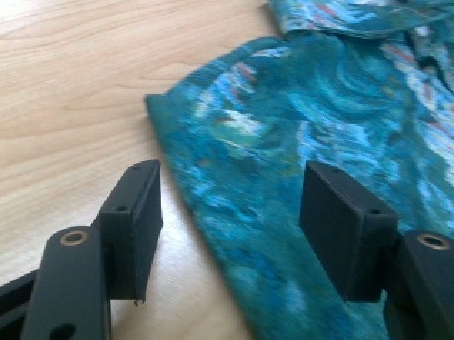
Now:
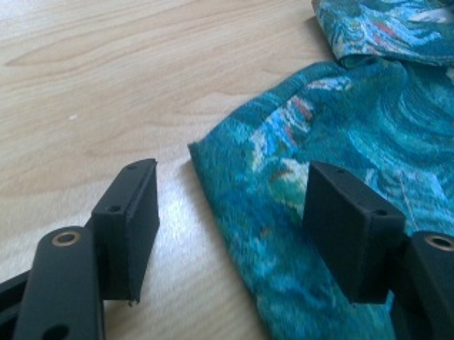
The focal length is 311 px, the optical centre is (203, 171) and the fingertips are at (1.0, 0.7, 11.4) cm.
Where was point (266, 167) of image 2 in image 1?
[209, 114]
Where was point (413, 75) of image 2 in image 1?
[350, 48]
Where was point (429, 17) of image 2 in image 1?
[370, 2]
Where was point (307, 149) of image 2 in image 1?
[251, 106]
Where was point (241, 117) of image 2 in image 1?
[193, 80]
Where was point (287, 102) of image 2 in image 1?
[233, 67]
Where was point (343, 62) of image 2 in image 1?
[287, 37]
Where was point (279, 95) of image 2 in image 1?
[226, 61]
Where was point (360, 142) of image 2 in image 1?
[300, 103]
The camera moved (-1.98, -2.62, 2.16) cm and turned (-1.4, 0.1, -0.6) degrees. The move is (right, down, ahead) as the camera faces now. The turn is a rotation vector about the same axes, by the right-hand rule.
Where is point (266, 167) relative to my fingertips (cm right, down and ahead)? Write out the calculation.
In image 1: (209, 114)
Lens distortion: small
Without the rotation = (209, 114) rotated by (1.4, -0.1, 0.6) degrees = (209, 106)
Shift in y = 106 - 167 = -61 px
Pixels from centre = 106 - 171 = -65 px
Depth = (focal length * move down - pixels from centre * move ahead) / shift = (311 * (-2.62) - (-65) * 2.16) / (-61) = (-814.82 - (-140.4)) / (-61) = -674.42 / (-61) = 11.1 cm
Right of the camera = (x - centre x) * depth / focal length = (266 - 203) * 11.1 / 311 = 2.2 cm
Down from the camera = (y - centre y) * depth / focal length = (167 - 171) * 11.1 / 311 = -0.1 cm
From the fingertips = (right, down, depth) - fingertips = (2.2, -0.1, 11.1) - (1.0, 0.7, 11.4) = (1.2, -0.8, -0.3) cm
Between the fingers? yes
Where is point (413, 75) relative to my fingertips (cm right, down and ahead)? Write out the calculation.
In image 1: (350, 48)
Lens distortion: small
Without the rotation = (350, 48) rotated by (1.4, -0.1, 0.6) degrees = (352, 41)
Shift in x = 352 - 413 = -61 px
Pixels from centre = 352 - 203 = 149 px
Depth = (focal length * move right - pixels from centre * move ahead) / shift = (311 * (-1.98) - 149 * 2.16) / (-61) = (-615.78 - 321.84) / (-61) = -937.62 / (-61) = 15.4 cm
Right of the camera = (x - centre x) * depth / focal length = (413 - 203) * 15.4 / 311 = 10.4 cm
Down from the camera = (y - centre y) * depth / focal length = (75 - 171) * 15.4 / 311 = -4.8 cm
From the fingertips = (right, down, depth) - fingertips = (10.4, -4.8, 15.4) - (1.0, 0.7, 11.4) = (9.4, -5.5, 4.0) cm
Between the fingers? no
